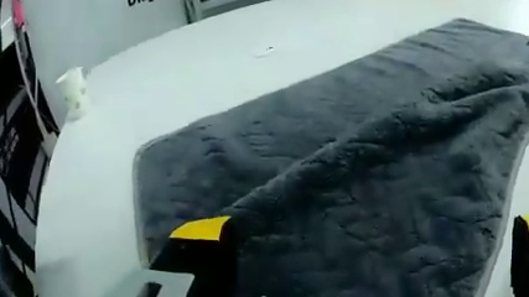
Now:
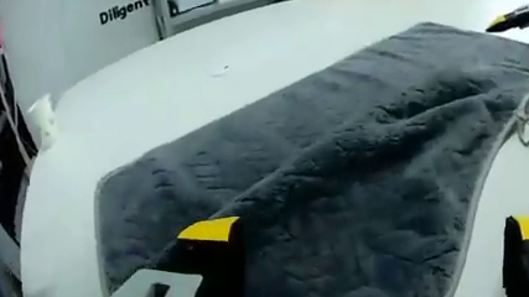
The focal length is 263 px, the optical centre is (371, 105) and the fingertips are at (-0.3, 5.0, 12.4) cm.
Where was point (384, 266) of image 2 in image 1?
[439, 227]
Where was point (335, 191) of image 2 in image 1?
[392, 160]
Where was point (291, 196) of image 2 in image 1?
[354, 161]
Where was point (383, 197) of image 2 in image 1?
[435, 167]
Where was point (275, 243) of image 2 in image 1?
[337, 205]
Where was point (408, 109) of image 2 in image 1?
[453, 93]
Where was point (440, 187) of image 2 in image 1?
[483, 160]
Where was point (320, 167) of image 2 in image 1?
[382, 136]
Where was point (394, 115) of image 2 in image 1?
[442, 97]
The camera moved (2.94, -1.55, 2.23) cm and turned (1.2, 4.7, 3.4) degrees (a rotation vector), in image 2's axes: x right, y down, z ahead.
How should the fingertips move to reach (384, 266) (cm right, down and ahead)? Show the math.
Same point in image 1: (439, 227)
Lens distortion: too large to triangulate
Depth: about 13.8 cm
Right of the camera: about 0.8 cm
Down from the camera: about 9.8 cm
From the fingertips = (right, down, depth) - fingertips = (0.8, 9.8, 13.8) - (-0.3, 5.0, 12.4) = (1.1, 4.8, 1.4) cm
If I closed now, would that point be between the fingertips? no
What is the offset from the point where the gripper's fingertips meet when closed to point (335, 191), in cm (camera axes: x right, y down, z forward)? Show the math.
Same point in image 1: (392, 160)
Lens distortion: small
Without the rotation = (392, 160) rotated by (-1.2, -4.7, -3.4) degrees = (374, 165)
Parallax in x = 374 - 335 = 39 px
Pixels from centre = 374 - 371 = 3 px
Depth = (focal length * move right - pixels from centre * move ahead) / parallax = (263 * 2.94 - 3 * 2.23) / 39 = (773.22 - 6.69) / 39 = 766.53 / 39 = 19.7 cm
Right of the camera: about -2.9 cm
Down from the camera: about 6.7 cm
From the fingertips = (right, down, depth) - fingertips = (-2.9, 6.7, 19.7) - (-0.3, 5.0, 12.4) = (-2.6, 1.7, 7.3) cm
If I closed now, would that point be between the fingertips? no
